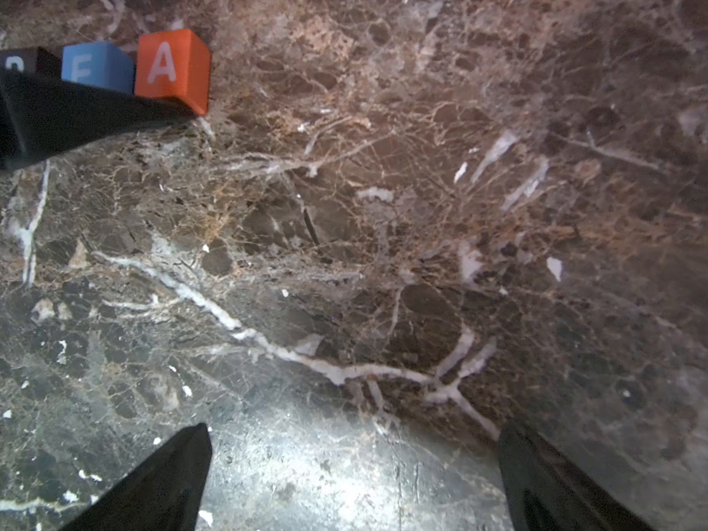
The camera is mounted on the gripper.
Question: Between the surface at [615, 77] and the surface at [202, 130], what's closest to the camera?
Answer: The surface at [615, 77]

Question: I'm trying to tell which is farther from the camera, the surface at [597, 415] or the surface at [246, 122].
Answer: The surface at [246, 122]

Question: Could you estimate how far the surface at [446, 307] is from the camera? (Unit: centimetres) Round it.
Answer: 12 cm

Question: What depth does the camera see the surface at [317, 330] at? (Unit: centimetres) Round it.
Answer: 13 cm

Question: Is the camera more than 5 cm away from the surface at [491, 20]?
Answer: Yes

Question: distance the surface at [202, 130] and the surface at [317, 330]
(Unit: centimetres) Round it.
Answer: 11 cm

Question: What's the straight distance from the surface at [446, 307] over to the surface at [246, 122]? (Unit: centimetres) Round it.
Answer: 12 cm

